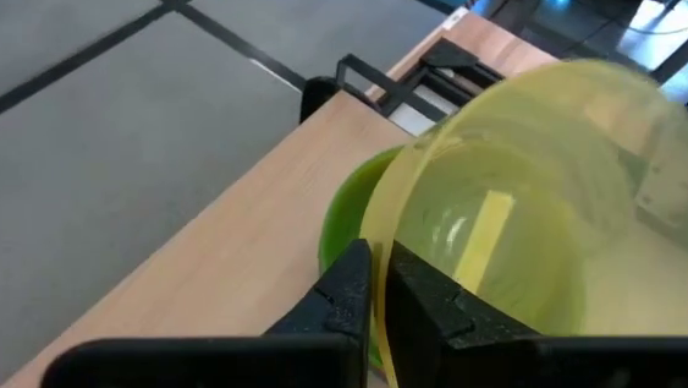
**Question:** At what distance from the camera does point (148, 11) appear? Report lengths in meters. No need to be exact. Return JSON.
**Answer:** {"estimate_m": 1.7}

**Question:** Tell me how far into the scene point (93, 91) sits, measured from the camera. Report lengths in meters. No need to be exact. Return JSON.
**Answer:** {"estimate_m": 1.4}

**Question:** Distance from point (148, 11) to point (122, 138)? Report lengths in meters. No need to be exact. Return JSON.
**Answer:** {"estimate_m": 0.7}

**Question:** Estimate the distance from the camera to point (122, 138). Report lengths in meters. No need to be exact. Return JSON.
**Answer:** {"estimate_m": 1.3}

**Question:** Looking at this photo, what's the depth of point (121, 194)? Report lengths in meters. No need to be exact. Return JSON.
**Answer:** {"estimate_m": 1.2}

